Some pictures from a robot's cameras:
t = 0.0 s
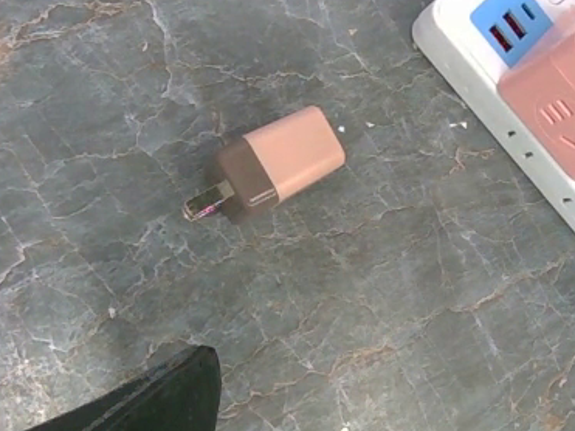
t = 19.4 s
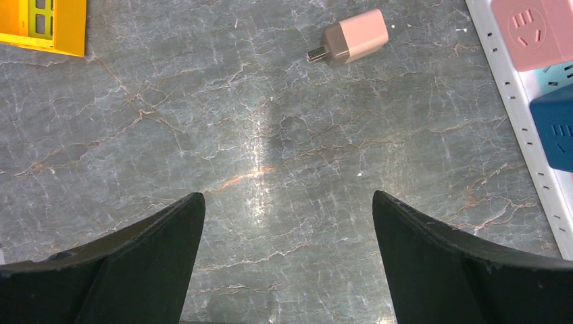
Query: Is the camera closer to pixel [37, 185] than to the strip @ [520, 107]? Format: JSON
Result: {"result": false}
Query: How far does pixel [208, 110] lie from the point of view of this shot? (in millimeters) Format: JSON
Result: {"result_mm": 270}
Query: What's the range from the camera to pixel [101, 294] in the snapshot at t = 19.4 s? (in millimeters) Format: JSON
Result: {"result_mm": 68}
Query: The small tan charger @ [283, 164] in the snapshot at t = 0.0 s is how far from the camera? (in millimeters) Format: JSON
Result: {"result_mm": 252}
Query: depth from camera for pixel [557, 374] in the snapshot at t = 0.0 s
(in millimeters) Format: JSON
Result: {"result_mm": 308}
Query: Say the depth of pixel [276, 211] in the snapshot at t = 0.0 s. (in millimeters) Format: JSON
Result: {"result_mm": 291}
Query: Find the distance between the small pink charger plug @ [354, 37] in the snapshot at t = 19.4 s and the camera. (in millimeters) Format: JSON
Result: {"result_mm": 214}
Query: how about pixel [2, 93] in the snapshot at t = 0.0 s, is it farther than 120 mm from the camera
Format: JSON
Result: {"result": true}
